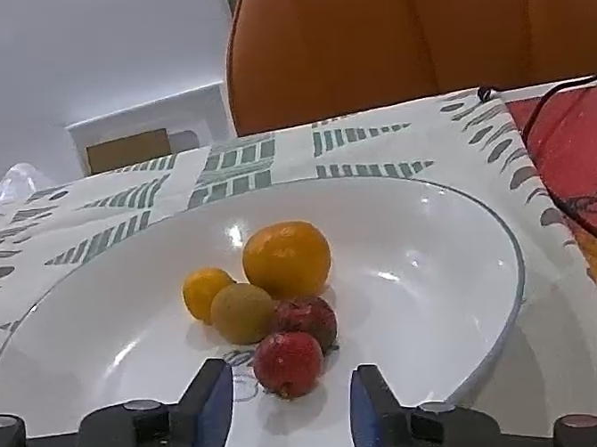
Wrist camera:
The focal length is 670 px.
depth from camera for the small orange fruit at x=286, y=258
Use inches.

11.1

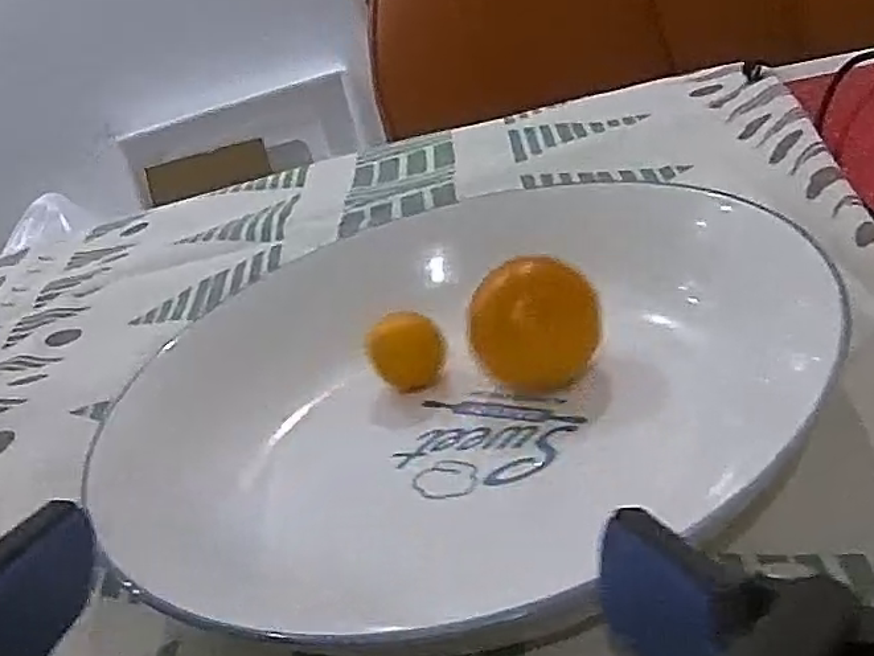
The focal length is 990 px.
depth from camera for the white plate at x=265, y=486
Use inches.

11.3

